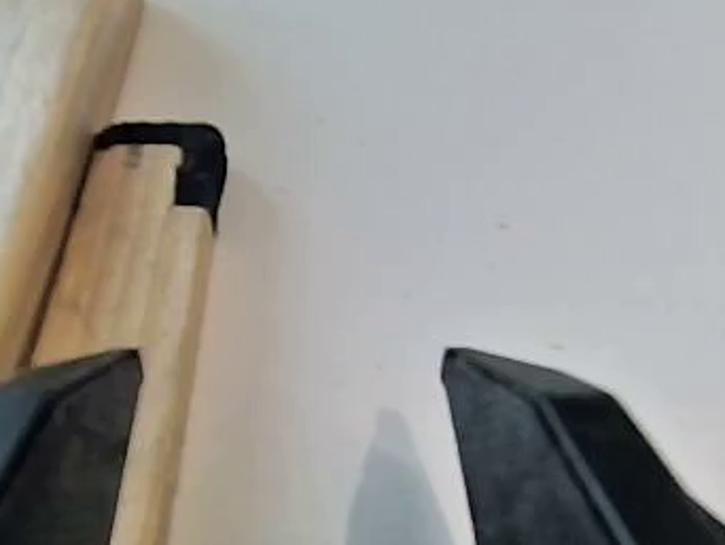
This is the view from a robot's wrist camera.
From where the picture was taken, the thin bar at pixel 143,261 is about twelve centimetres away.
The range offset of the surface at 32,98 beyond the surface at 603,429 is five centimetres.
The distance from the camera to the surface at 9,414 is six centimetres.
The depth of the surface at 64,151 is twelve centimetres.
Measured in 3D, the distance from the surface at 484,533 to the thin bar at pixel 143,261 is eight centimetres.
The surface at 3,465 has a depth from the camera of six centimetres.
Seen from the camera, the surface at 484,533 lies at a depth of nine centimetres.
